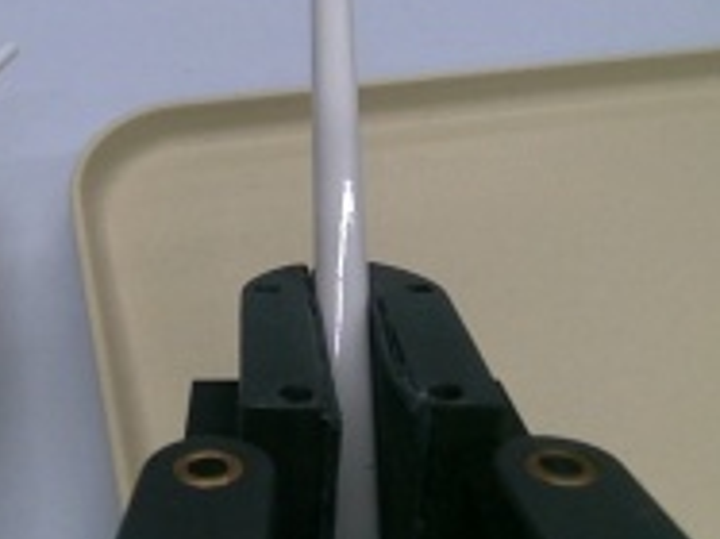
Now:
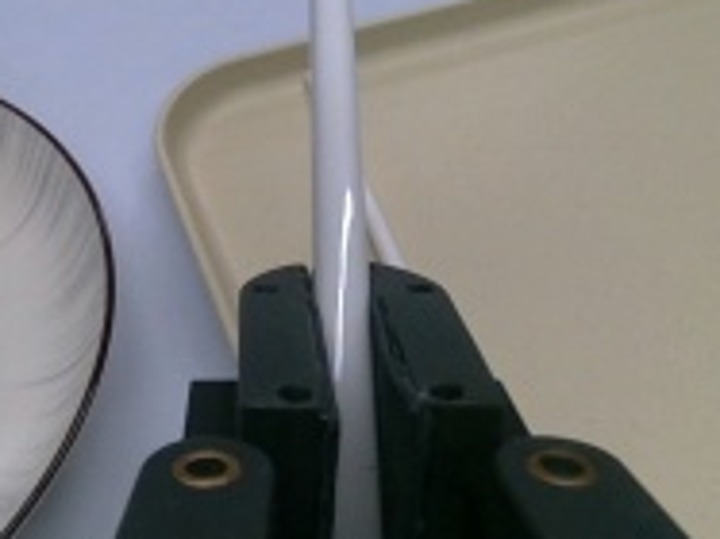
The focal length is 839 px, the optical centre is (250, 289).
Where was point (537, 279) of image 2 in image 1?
hidden
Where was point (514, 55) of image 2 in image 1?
[467, 142]
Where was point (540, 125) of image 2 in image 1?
[483, 220]
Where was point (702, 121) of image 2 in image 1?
[648, 239]
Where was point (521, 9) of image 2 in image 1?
[482, 95]
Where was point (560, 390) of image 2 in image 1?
hidden
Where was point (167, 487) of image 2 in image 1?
on the gripper
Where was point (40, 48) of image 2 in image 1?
out of view
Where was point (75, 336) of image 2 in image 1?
out of view
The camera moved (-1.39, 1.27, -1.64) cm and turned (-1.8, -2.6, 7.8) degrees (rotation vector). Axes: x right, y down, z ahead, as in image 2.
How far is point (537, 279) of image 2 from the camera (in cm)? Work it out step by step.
In image 1: hidden, so can't triangulate
Depth by eye ≈ 21.6 cm
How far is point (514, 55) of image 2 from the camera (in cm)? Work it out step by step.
In image 1: (467, 142)
Lens distortion: small
With the camera's turn undone = (467, 142) rotated by (1.8, 2.6, -7.8) degrees = (485, 81)
Disparity in x = 485 - 514 = -29 px
Pixels from centre = 485 - 250 = 235 px
Depth = (focal length * move right - pixels from centre * move ahead) / disparity = (839 * (-1.39) - 235 * (-1.64)) / (-29) = (-1166.21 - (-385.4)) / (-29) = -780.81 / (-29) = 26.9 cm
